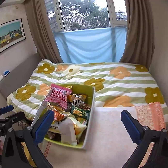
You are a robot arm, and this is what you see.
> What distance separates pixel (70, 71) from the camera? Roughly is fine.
From the viewpoint of this photo, pixel (70, 71) is 114 cm away.
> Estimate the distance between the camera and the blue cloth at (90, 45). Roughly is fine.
The blue cloth at (90, 45) has a depth from the camera of 134 cm.
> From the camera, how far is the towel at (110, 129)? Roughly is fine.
The depth of the towel at (110, 129) is 32 cm.
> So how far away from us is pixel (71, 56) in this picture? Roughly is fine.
The estimated depth of pixel (71, 56) from the camera is 155 cm.
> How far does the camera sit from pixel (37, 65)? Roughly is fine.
By my estimate, pixel (37, 65) is 131 cm from the camera.
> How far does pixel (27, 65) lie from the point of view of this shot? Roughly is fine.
From where the picture was taken, pixel (27, 65) is about 111 cm away.
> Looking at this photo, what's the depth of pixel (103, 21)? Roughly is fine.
Along the camera's viewing axis, pixel (103, 21) is 109 cm out.
